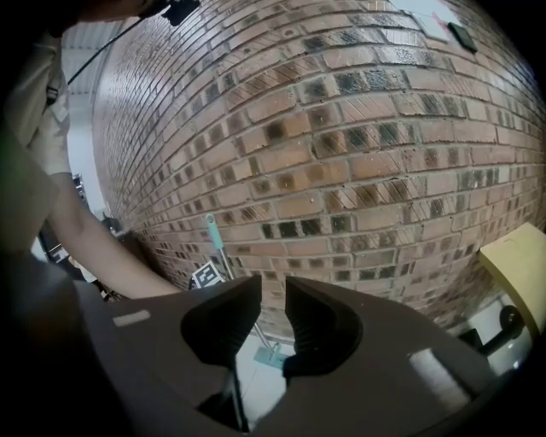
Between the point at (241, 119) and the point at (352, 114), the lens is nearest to the point at (352, 114).
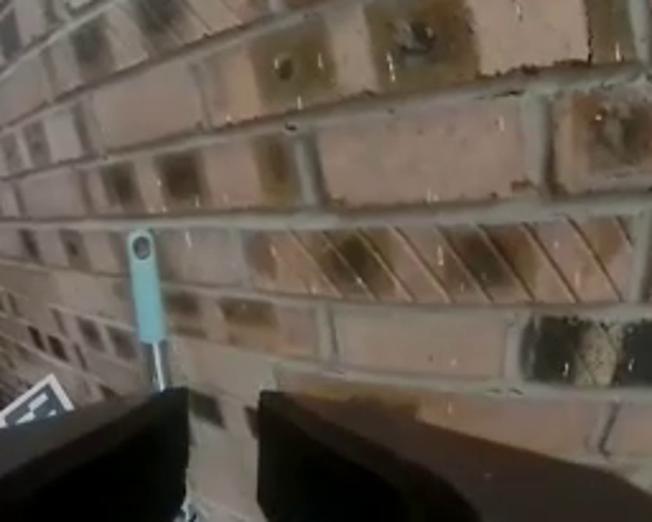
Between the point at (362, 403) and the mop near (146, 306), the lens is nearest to the point at (362, 403).
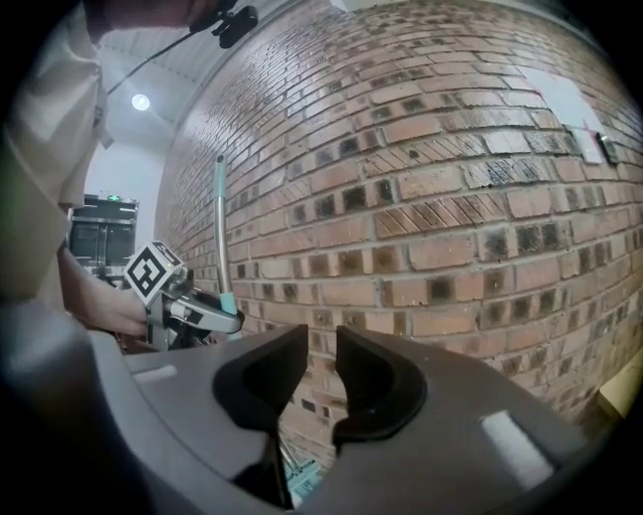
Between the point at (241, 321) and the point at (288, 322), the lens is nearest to the point at (241, 321).
